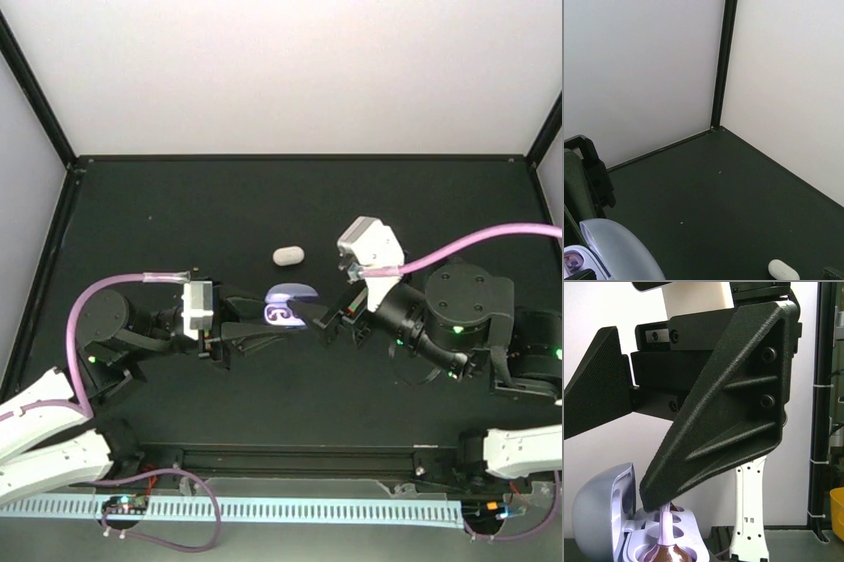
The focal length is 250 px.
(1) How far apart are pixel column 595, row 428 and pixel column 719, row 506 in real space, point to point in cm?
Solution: 43.8 cm.
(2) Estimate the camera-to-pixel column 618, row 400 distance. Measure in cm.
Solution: 17.4 cm.
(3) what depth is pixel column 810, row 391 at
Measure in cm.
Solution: 72.3 cm.
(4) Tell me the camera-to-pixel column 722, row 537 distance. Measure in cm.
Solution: 73.6 cm.
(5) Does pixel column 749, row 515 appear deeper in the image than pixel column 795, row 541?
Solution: No.
